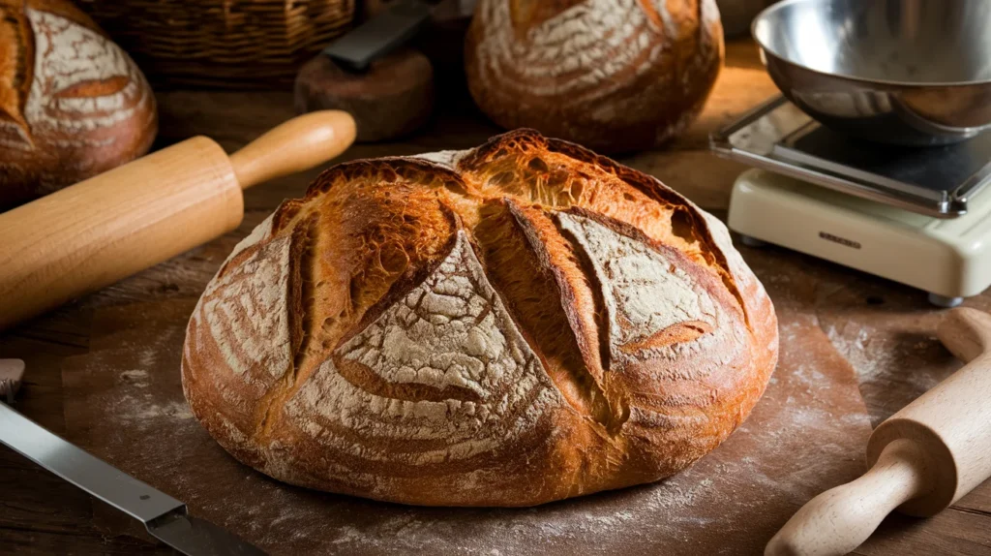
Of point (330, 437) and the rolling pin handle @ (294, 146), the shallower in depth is point (330, 437).
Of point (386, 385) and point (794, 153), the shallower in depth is point (386, 385).
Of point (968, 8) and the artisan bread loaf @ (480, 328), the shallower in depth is the artisan bread loaf @ (480, 328).
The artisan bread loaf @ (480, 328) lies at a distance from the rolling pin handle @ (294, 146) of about 252mm.
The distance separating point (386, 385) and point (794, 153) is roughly 280mm.
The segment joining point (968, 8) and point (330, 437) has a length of 419mm.
